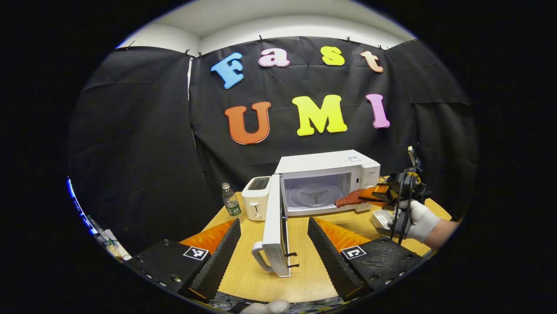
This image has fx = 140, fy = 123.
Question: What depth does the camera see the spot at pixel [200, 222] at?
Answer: 79.2 cm or so.

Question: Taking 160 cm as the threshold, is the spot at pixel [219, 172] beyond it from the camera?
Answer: No.

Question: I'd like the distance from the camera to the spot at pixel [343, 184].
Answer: 55.3 cm from the camera.

